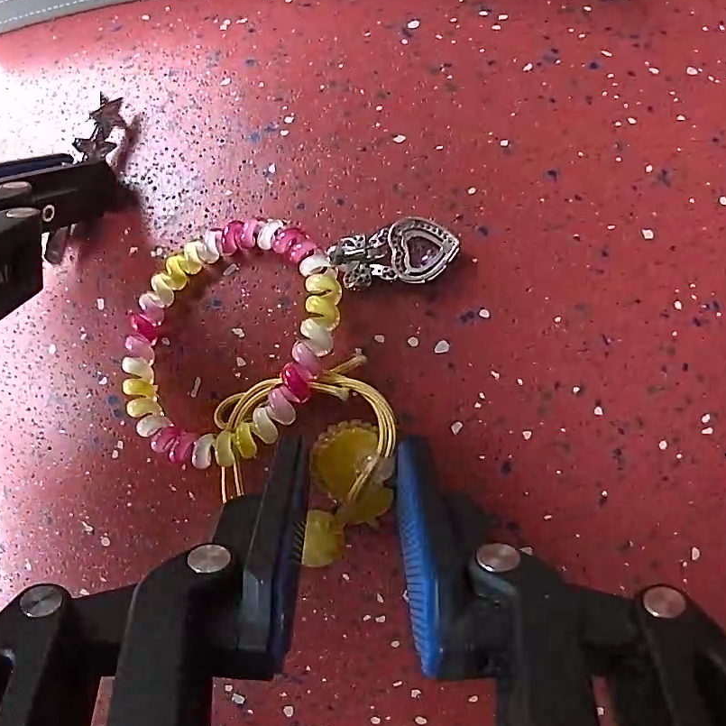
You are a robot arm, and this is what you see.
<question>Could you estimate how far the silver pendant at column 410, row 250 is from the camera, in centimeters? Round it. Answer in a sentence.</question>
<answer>Measured from the camera, the silver pendant at column 410, row 250 is 15 centimeters away.</answer>
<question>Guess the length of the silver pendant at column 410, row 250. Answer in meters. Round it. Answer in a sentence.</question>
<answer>In the real world, the longest dimension of the silver pendant at column 410, row 250 is about 0.03 meters.</answer>
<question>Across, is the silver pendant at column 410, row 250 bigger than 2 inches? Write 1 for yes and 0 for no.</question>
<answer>0</answer>
